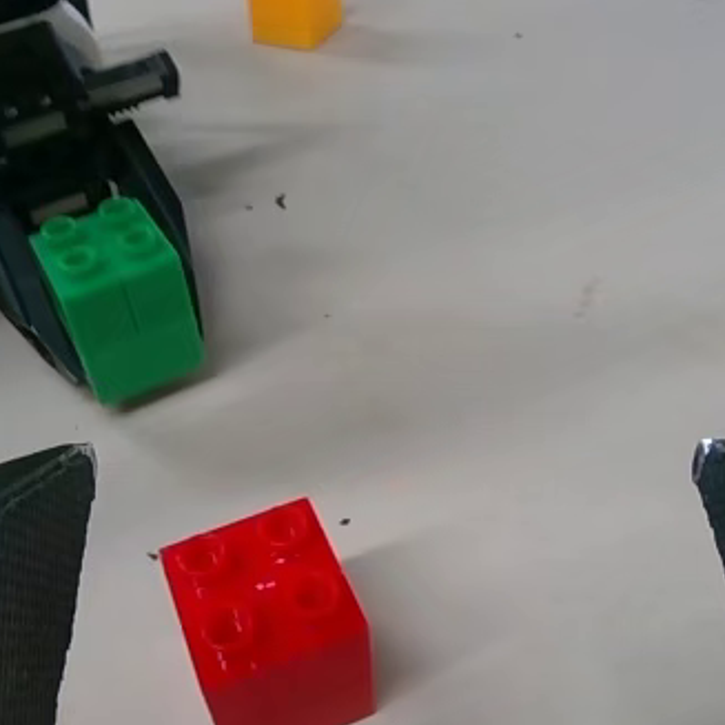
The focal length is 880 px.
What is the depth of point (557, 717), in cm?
16.6
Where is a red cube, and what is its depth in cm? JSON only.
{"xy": [273, 626], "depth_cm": 14.8}
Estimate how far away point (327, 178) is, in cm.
29.8
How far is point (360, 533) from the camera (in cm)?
19.9
